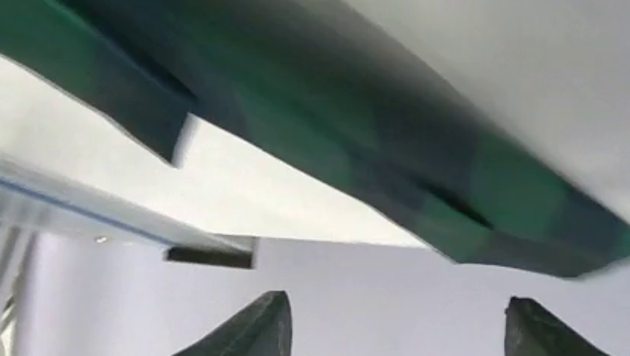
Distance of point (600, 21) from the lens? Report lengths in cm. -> about 9.2 centimetres
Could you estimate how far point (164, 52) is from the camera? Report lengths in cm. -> about 12.5 centimetres
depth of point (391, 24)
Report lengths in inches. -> about 4.3 inches
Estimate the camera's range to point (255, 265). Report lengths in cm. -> about 41.2 centimetres
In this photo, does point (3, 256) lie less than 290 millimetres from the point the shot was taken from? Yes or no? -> no
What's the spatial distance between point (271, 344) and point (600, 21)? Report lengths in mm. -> about 84 millimetres
